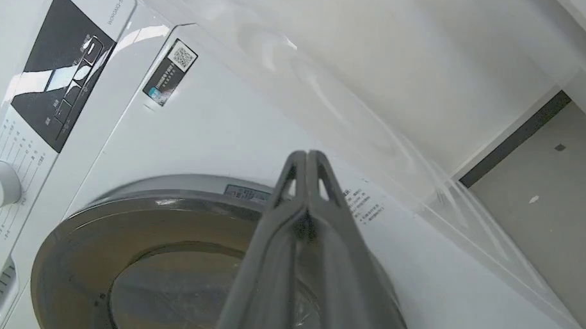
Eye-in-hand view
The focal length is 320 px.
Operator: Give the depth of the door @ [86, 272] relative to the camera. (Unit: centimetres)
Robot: 41.8 cm
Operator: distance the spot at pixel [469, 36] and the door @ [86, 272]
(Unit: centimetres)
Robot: 87.6 cm
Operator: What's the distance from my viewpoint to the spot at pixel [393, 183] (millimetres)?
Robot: 374 mm
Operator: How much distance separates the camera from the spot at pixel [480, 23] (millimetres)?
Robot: 706 mm
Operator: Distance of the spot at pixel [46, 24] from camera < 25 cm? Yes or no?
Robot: no
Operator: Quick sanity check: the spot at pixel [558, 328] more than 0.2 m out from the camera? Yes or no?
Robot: yes
